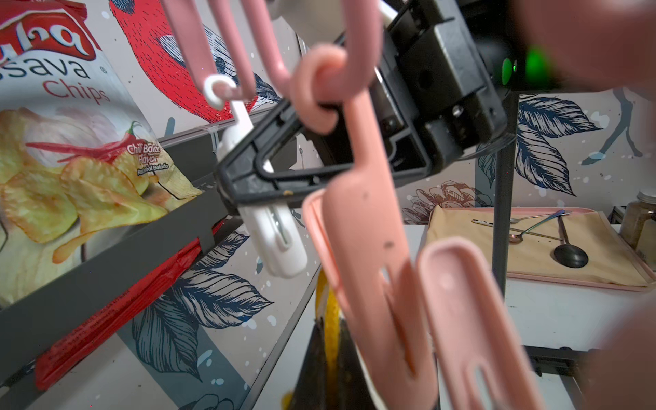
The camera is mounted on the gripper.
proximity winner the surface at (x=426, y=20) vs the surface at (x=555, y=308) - the surface at (x=426, y=20)
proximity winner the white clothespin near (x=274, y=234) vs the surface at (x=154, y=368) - the white clothespin near (x=274, y=234)
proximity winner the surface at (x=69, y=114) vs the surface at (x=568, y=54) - the surface at (x=568, y=54)
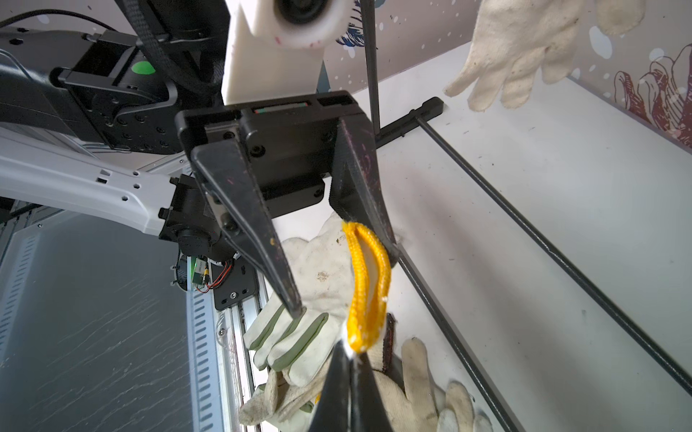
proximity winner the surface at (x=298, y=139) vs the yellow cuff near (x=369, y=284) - the yellow cuff near (x=369, y=284)
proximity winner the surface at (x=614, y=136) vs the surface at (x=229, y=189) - the surface at (x=229, y=189)
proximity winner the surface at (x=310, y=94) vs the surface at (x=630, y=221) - the surface at (x=310, y=94)
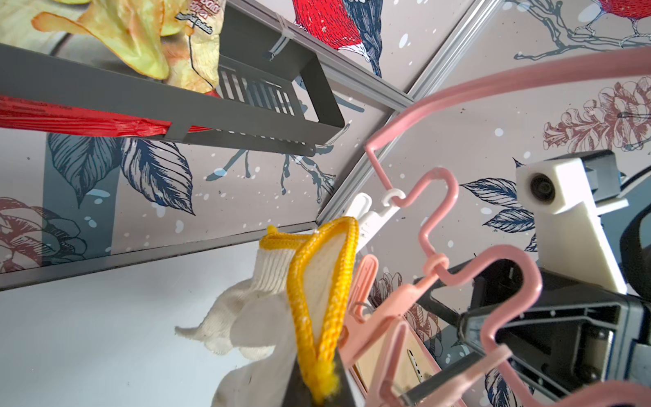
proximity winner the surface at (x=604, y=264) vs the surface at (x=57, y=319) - the surface at (x=604, y=264)
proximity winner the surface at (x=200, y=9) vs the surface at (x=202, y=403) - the surface at (x=200, y=9)
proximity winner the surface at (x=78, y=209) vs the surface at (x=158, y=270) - the surface at (x=78, y=209)
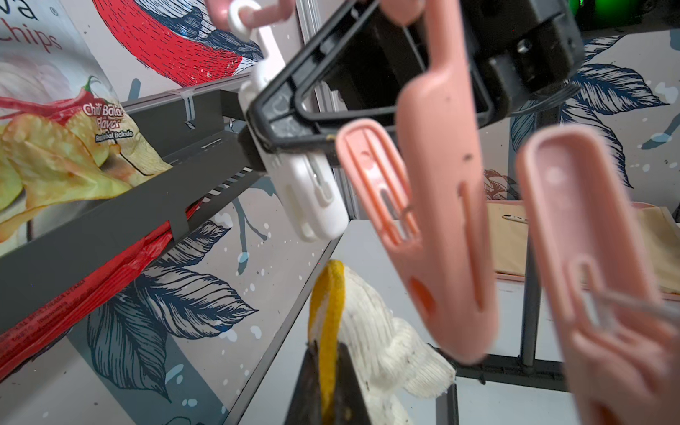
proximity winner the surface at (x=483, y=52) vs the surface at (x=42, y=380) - the surface at (x=483, y=52)
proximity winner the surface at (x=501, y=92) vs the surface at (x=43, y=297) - the surface at (x=501, y=92)
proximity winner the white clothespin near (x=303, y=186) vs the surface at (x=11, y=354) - the white clothespin near (x=303, y=186)
